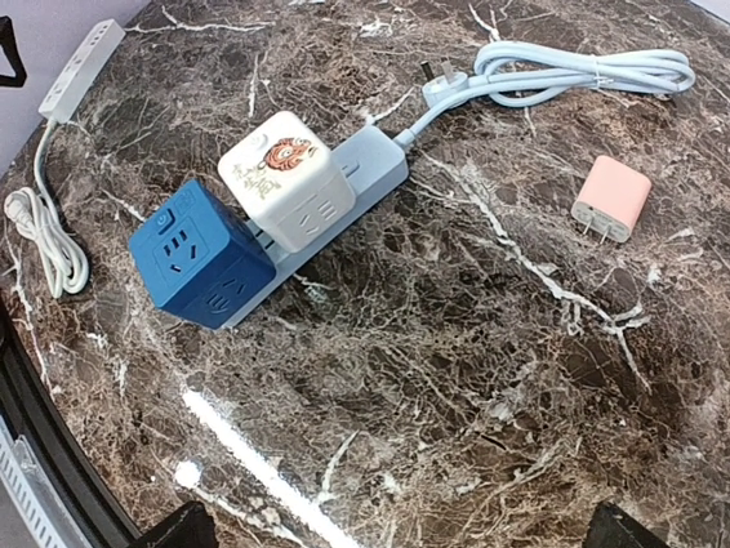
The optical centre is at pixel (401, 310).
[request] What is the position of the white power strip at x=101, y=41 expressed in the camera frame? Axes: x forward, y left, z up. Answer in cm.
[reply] (41.6, 39.5, 35.4)
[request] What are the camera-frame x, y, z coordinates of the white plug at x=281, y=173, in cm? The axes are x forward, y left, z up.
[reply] (22.3, 6.3, 7.3)
